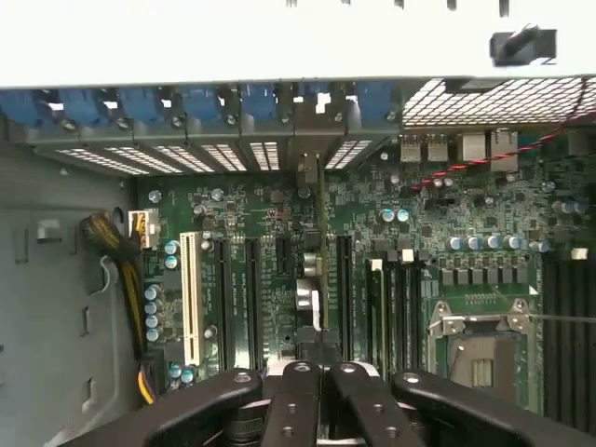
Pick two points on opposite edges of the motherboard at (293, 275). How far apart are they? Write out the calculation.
Physical size: about 27.6 cm
Edge pixels: (144, 277), (543, 274)
Apparent size = sqrt((543 - 144)^2 + (277 - 274)^2) = 399 px
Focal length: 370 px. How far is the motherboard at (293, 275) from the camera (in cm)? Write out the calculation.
Distance from the camera = focal length * physical size / apparent size = 370 * 27.6 / 399 = 25.6 cm
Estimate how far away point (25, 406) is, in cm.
14.4
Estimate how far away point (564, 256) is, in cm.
23.8
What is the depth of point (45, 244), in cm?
15.9
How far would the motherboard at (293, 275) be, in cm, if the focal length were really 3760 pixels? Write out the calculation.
Distance from the camera = focal length * physical size / apparent size = 3760 * 27.6 / 399 = 260.1 cm
